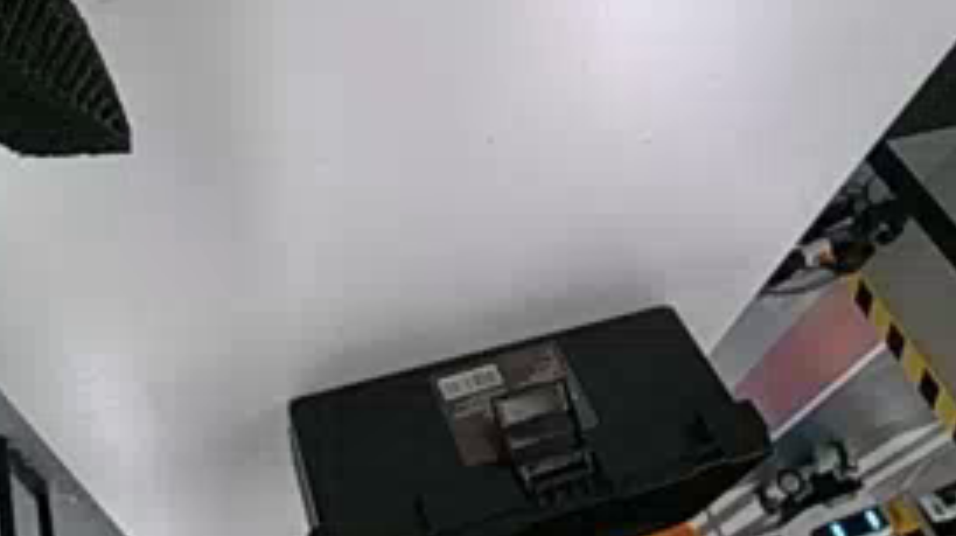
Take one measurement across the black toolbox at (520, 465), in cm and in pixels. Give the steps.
True size ~ 33.7 cm
Opposite edges: (313, 518), (751, 407)
Size in pixels = sqrt((751 - 313)**2 + (518 - 407)**2) = 452 px
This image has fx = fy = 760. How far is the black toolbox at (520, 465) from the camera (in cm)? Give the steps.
Distance from the camera = focal length * true size / size in pixels = 760 * 33.7 / 452 = 56.7 cm
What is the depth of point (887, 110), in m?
0.495
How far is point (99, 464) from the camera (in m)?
0.556
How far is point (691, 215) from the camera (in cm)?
52.8
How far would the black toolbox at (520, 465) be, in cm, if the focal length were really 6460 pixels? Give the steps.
Distance from the camera = focal length * true size / size in pixels = 6460 * 33.7 / 452 = 481.6 cm
